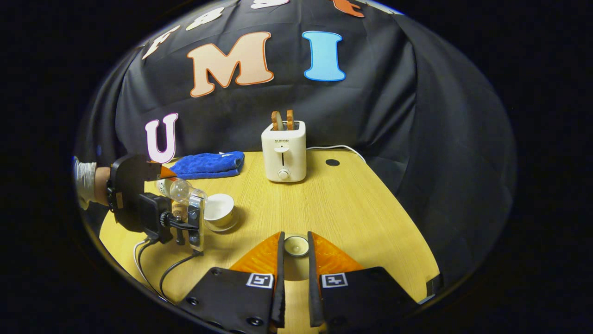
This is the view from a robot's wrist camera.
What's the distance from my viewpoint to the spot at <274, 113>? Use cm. 43.5 cm.
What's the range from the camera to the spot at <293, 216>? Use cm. 32.5 cm.
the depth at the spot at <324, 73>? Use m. 0.453 m.
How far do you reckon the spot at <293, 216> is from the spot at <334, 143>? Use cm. 42.3 cm.
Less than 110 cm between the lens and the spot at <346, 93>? Yes.
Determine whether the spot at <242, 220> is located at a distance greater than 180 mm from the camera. Yes.
